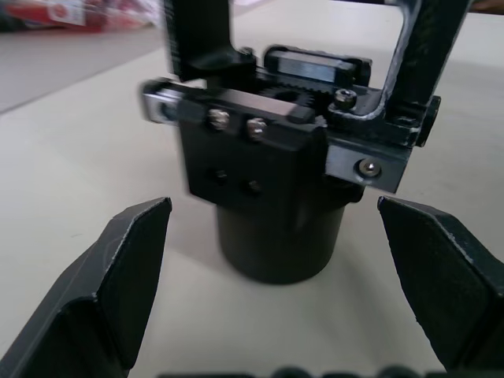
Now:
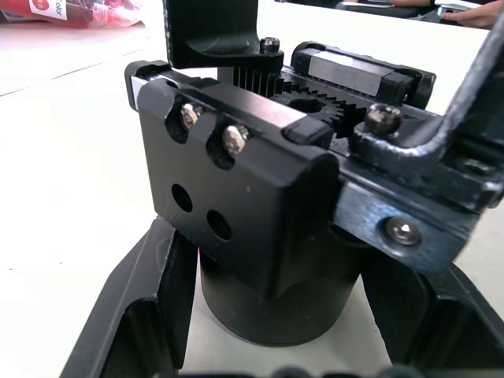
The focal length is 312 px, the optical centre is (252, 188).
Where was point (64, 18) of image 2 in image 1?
[81, 23]
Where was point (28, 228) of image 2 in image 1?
[77, 207]
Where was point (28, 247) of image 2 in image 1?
[79, 221]
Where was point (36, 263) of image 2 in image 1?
[87, 233]
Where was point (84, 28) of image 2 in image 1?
[100, 32]
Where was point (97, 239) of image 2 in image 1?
hidden
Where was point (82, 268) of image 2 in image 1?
hidden
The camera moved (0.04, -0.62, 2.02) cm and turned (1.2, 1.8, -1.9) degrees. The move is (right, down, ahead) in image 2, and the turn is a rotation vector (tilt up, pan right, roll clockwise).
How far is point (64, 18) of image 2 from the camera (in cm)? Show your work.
Same point in image 1: (81, 23)
Lens distortion: small
With the camera's turn undone = (81, 23) rotated by (-1.2, -1.8, 1.9) degrees = (76, 23)
Shift in x = 76 - 64 = 12 px
Pixels from centre = 76 - 252 = -176 px
Depth = (focal length * move right - pixels from centre * move ahead) / shift = (312 * 0.04 - (-176) * 2.02) / 12 = (12.48 - (-355.52)) / 12 = 368 / 12 = 30.7 cm
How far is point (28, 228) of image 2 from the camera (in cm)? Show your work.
Same point in image 1: (77, 207)
Lens distortion: small
With the camera's turn undone = (77, 207) rotated by (-1.2, -1.8, 1.9) degrees = (63, 208)
Shift in x = 63 - 28 = 35 px
Pixels from centre = 63 - 252 = -189 px
Depth = (focal length * move right - pixels from centre * move ahead) / shift = (312 * 0.04 - (-189) * 2.02) / 35 = (12.48 - (-381.78)) / 35 = 394.26 / 35 = 11.3 cm
